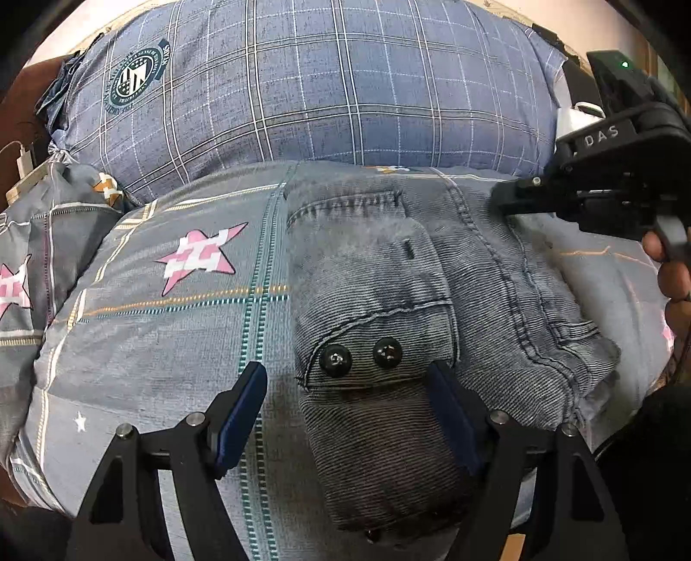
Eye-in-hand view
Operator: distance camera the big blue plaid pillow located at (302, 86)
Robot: 33.5 cm
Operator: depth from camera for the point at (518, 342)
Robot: 11.1 cm
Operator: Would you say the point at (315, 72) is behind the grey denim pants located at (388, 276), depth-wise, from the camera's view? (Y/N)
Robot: Y
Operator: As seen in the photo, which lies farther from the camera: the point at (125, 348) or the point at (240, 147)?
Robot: the point at (240, 147)
